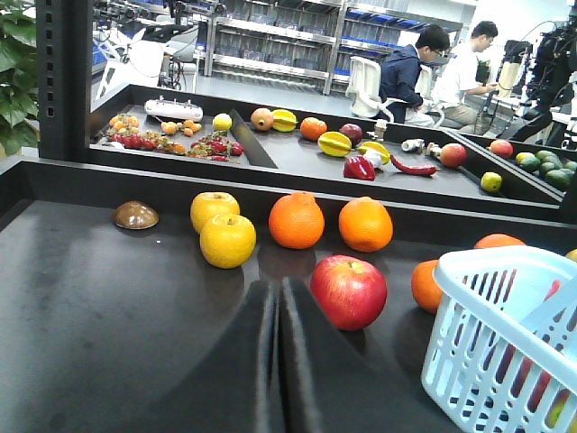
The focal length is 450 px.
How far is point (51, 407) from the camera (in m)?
0.39
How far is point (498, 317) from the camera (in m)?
0.38
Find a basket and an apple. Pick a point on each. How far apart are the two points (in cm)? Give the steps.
Basket: pixel (498, 336), depth ≈ 40.1 cm
Apple: pixel (349, 290), depth ≈ 54.1 cm
Difference in the image plane ≈ 11.0 cm
Depth difference = 54.1 - 40.1 = 14.0 cm
Distance = √(difference in the image plane² + depth difference²) = √(11.0² + 14.0²) = 17.8 cm
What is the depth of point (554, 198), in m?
1.10
